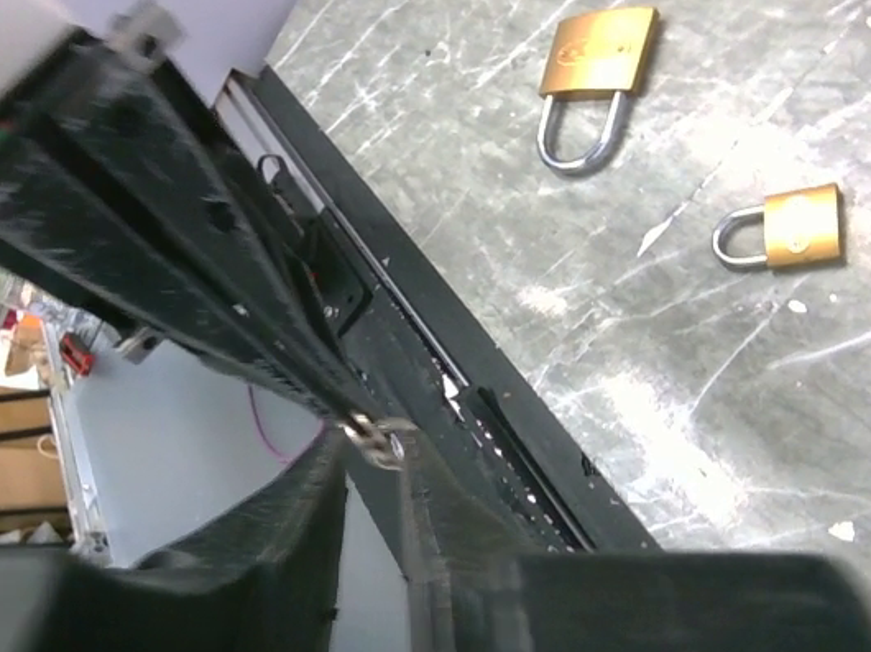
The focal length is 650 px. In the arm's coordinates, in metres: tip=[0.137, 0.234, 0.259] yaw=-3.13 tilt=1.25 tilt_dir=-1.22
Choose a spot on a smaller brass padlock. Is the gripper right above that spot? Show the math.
Smaller brass padlock: pixel (802, 217)
Where the gripper would land: (737, 481)
Offset right in the picture ≈ 0.047 m
Offset up in the picture ≈ 0.123 m
Picture right, in the arm's axes = (cos(yaw), sin(yaw)) = (cos(-3.13), sin(-3.13)) = (-1.000, -0.012)
Picture up, in the arm's axes = (-sin(yaw), cos(yaw)) = (0.012, -1.000)
Move = offset right * picture right + offset up * picture up = 0.047 * (-1.000, -0.012) + 0.123 * (0.012, -1.000) = (-0.046, -0.124) m
Target = tip + move = (0.137, 0.234) + (-0.046, -0.124) = (0.091, 0.110) m
Distance to move = sqrt((-0.046)^2 + (-0.124)^2) = 0.132 m
Lined up (within 0.02 m)? 0.132 >= 0.02, so no
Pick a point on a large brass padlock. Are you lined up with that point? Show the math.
Large brass padlock: pixel (599, 53)
Where the gripper would land: (737, 481)
Offset right in the picture ≈ -0.044 m
Offset up in the picture ≈ 0.263 m
Picture right, in the arm's axes = (cos(yaw), sin(yaw)) = (cos(-3.13), sin(-3.13)) = (-1.000, -0.012)
Picture up, in the arm's axes = (-sin(yaw), cos(yaw)) = (0.012, -1.000)
Move = offset right * picture right + offset up * picture up = -0.044 * (-1.000, -0.012) + 0.263 * (0.012, -1.000) = (0.047, -0.262) m
Target = tip + move = (0.137, 0.234) + (0.047, -0.262) = (0.184, -0.028) m
Distance to move = sqrt(0.047^2 + (-0.262)^2) = 0.266 m
Lined up (within 0.02 m)? 0.266 >= 0.02, so no
